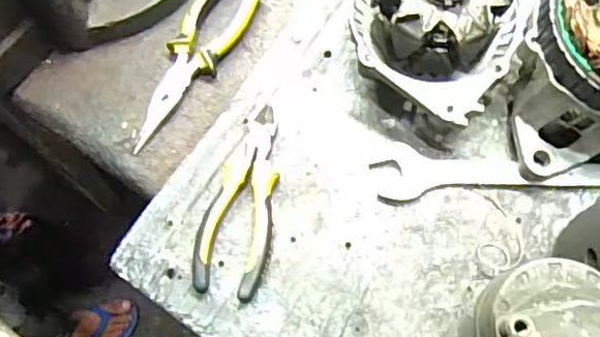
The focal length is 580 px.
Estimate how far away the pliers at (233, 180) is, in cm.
46.5
